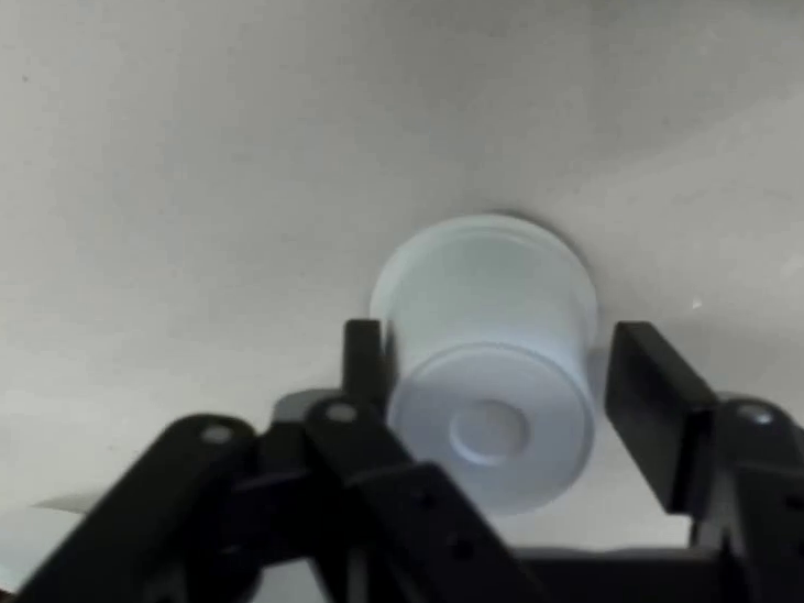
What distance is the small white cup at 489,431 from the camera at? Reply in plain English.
The depth of the small white cup at 489,431 is 14.0 centimetres.
